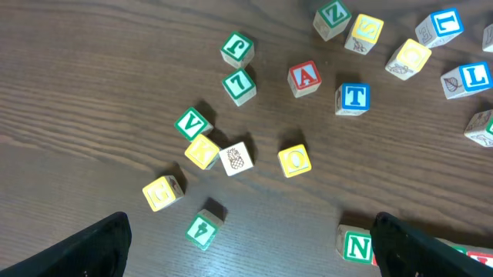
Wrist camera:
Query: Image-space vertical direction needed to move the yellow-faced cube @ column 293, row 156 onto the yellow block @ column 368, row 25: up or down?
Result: up
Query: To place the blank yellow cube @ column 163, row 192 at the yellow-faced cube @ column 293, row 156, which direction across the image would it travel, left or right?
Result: right
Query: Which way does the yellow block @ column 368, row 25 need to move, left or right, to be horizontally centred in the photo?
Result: left
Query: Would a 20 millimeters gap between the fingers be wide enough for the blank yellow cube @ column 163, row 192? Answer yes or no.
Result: No
